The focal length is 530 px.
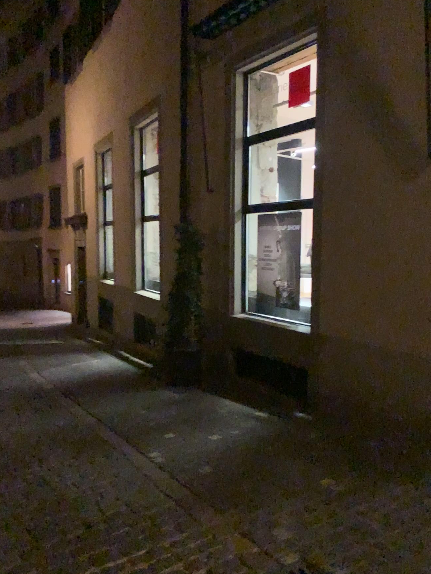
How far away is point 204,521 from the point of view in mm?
3313

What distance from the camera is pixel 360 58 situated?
472 cm

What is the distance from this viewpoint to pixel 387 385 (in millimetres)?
4556

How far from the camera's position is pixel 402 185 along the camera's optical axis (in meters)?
4.36

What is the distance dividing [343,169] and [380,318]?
1416mm

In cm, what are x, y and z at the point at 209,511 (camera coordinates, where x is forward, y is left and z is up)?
(344, 4, -146)

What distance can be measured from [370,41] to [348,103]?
537mm

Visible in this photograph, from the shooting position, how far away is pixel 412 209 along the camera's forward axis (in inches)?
169

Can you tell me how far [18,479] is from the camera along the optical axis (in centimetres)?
392

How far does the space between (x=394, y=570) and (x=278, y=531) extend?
27.5 inches

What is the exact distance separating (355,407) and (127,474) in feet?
7.09

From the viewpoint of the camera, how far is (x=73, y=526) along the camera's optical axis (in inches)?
128

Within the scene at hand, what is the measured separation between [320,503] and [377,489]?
45 cm

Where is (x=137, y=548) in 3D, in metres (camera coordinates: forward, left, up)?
(3.01, 0.44, -1.49)

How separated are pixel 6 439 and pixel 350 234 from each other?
3.60 m

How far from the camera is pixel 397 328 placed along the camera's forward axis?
4.47 meters

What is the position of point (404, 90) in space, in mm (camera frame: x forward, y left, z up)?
(4319, -1560, 1615)

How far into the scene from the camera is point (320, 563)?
9.19 feet
